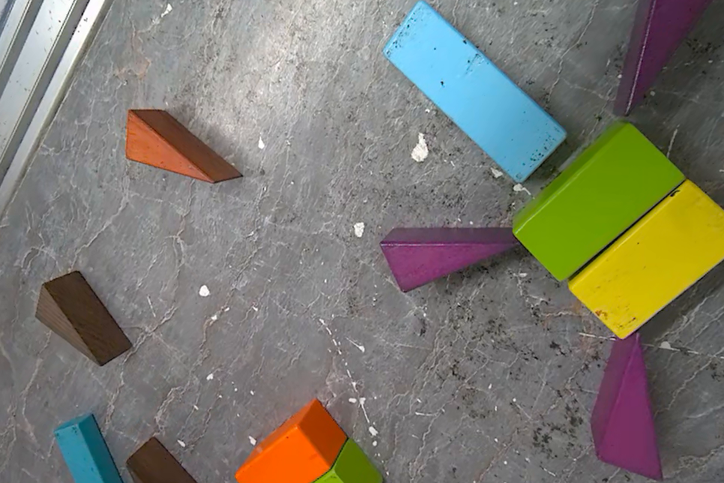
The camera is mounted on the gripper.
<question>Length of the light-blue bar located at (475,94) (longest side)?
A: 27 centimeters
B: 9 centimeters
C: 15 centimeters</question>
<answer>B</answer>
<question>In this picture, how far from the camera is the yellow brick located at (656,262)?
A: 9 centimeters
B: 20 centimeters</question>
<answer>B</answer>
